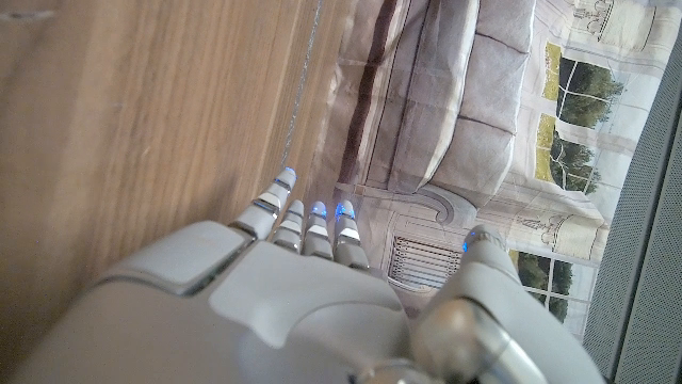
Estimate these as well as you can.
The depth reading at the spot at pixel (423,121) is five hundred forty-three millimetres.
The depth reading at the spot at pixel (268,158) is two hundred seventy-five millimetres.
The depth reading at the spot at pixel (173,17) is one hundred seven millimetres.
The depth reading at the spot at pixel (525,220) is six hundred twenty-nine millimetres.
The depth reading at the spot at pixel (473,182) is five hundred sixty-one millimetres.
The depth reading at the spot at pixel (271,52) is two hundred sixteen millimetres.
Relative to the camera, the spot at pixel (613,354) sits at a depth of one thousand one hundred sixteen millimetres.
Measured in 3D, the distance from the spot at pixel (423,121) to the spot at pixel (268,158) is three hundred ninety-eight millimetres.
